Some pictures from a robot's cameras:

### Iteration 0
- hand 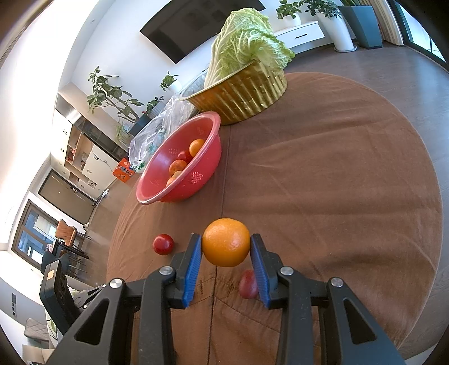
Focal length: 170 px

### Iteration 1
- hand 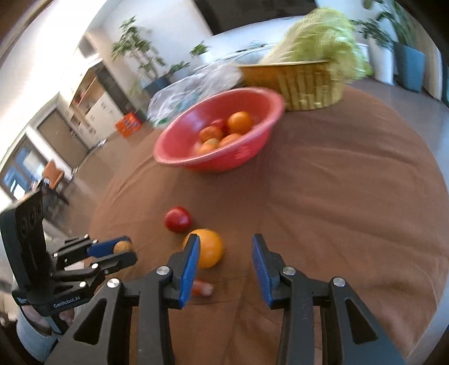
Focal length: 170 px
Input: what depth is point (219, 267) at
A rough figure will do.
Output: About 0.15m
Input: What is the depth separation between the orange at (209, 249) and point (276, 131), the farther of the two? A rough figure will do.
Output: About 0.10m
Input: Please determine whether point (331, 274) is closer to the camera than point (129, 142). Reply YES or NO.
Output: YES
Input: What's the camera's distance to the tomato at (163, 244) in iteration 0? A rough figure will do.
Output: About 0.22m
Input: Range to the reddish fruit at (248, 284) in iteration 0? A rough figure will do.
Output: About 0.13m
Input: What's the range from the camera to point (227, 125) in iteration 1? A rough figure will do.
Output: About 0.28m
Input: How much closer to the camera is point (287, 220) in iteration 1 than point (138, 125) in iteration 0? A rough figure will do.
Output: 2.02m
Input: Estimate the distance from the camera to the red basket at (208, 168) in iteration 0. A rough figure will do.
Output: About 0.24m
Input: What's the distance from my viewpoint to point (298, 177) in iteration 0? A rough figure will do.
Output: About 0.17m
